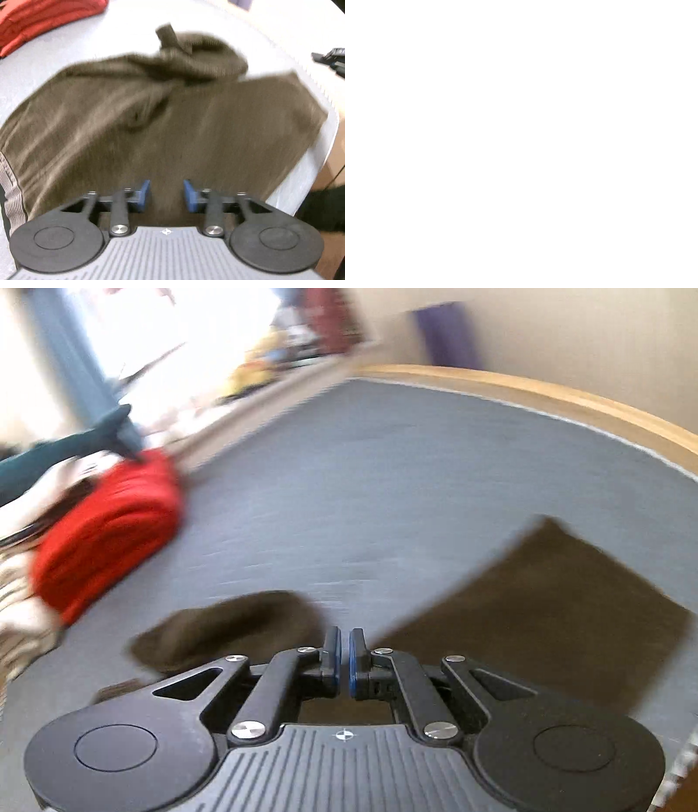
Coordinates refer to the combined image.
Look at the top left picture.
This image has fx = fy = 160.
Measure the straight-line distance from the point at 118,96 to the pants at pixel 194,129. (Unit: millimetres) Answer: 142 mm
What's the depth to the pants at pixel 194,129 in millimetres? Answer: 251 mm
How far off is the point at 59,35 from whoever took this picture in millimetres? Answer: 398 mm
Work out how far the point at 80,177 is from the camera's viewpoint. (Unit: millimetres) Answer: 189 mm
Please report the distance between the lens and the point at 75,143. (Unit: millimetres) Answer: 202 mm
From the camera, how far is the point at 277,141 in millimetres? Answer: 274 mm
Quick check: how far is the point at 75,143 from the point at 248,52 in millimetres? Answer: 596 mm
